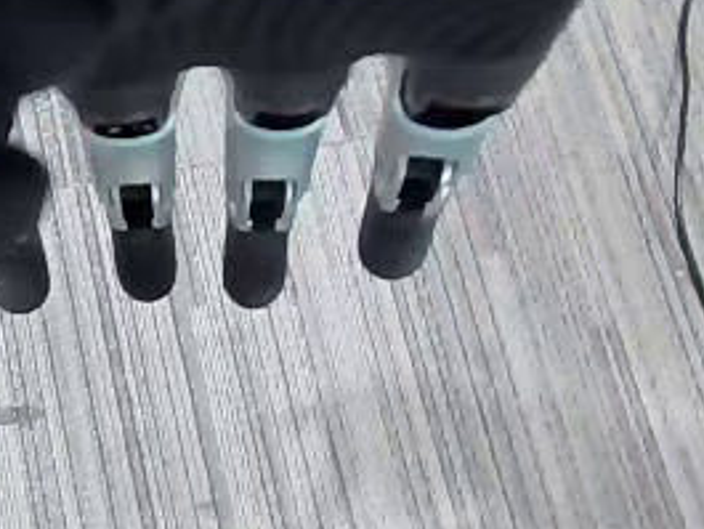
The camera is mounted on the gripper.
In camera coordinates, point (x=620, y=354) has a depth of 0.730 m.
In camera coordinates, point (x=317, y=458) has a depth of 0.636 m.
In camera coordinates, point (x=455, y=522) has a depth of 0.657 m.
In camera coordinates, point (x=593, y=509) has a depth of 0.697 m.
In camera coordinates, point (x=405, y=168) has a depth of 0.162 m.
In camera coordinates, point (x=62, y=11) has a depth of 0.063 m.
